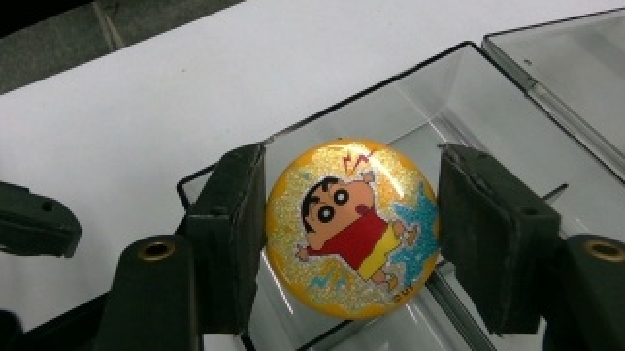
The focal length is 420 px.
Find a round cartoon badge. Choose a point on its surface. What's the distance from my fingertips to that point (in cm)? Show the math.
Where the fingertips would meet: at (349, 173), depth ≈ 11.2 cm
Round cartoon badge: at (352, 225), depth ≈ 8.5 cm
Ahead = object depth - fingertip depth = 8.5 - 11.2 = -2.7 cm
Right of the fingertips ≈ -0.1 cm
Down from the fingertips ≈ 0.9 cm
Total distance = √(ahead² + right² + down²) = √((-2.7)² + (-0.1)² + 0.9²) = 2.8 cm
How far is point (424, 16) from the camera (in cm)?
23.7
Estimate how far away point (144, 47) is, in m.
0.24
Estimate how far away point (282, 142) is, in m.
0.15
